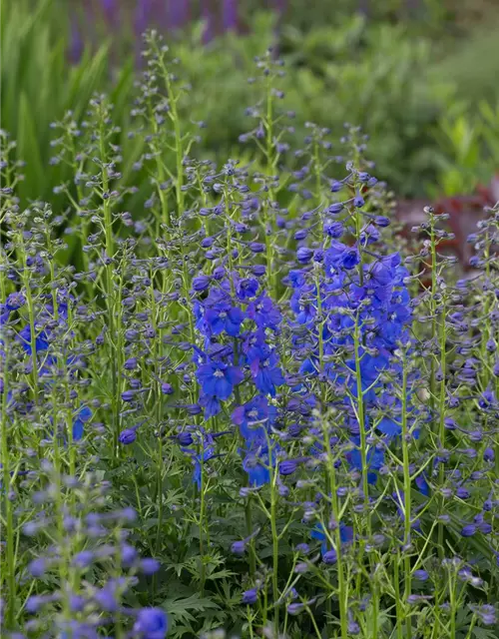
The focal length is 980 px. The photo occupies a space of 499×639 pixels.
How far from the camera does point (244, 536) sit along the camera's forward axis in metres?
2.55

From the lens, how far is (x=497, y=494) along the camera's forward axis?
2.58 m

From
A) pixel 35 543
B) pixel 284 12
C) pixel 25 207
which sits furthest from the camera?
pixel 284 12

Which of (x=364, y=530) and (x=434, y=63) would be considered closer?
(x=364, y=530)

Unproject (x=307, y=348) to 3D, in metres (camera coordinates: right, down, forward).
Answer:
(0.14, 0.07, 2.42)

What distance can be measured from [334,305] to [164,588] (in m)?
0.85

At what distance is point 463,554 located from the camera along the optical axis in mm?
2777

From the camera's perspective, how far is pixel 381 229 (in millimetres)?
3727

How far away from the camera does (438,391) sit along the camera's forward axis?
9.59 feet

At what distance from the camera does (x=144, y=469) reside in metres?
2.79

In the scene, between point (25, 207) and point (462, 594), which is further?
point (25, 207)

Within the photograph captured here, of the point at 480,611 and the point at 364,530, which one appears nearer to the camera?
the point at 480,611

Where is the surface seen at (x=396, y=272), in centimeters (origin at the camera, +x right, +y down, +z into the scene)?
(38, -12, 255)

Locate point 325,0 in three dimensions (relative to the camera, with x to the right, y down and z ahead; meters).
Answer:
(0.97, -4.07, 12.48)

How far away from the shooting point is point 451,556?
2.85 m

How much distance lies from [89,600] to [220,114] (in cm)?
686

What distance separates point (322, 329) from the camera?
2514 millimetres

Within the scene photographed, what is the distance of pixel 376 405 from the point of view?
8.19 ft

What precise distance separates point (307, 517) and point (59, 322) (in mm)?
858

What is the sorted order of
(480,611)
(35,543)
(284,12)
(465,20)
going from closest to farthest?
(480,611) < (35,543) < (284,12) < (465,20)

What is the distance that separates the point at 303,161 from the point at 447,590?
595cm

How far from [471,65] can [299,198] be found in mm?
6528

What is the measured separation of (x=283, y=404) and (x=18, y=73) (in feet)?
12.1
